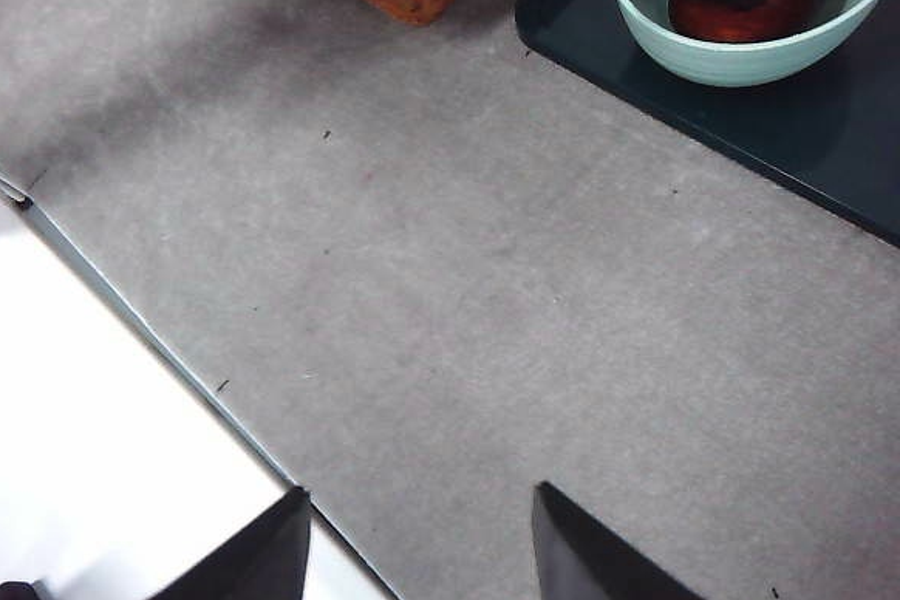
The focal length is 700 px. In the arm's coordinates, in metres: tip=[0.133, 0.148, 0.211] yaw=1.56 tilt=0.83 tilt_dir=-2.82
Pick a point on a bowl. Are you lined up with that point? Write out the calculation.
Bowl: pixel (730, 57)
Going straight down, the gripper lands at: (570, 587)
Offset right in the picture ≈ 0.089 m
Offset up in the picture ≈ 0.201 m
Picture right, in the arm's axes = (cos(yaw), sin(yaw)) = (cos(1.56), sin(1.56)) = (0.011, 1.000)
Picture up, in the arm's axes = (-sin(yaw), cos(yaw)) = (-1.000, 0.011)
Move = offset right * picture right + offset up * picture up = 0.089 * (0.011, 1.000) + 0.201 * (-1.000, 0.011) = (-0.200, 0.091) m
Target = tip + move = (0.133, 0.148) + (-0.200, 0.091) = (-0.067, 0.239) m
Distance to move = sqrt((-0.200)^2 + 0.091^2) = 0.220 m
Lined up (within 0.02 m)? 0.220 >= 0.02, so no
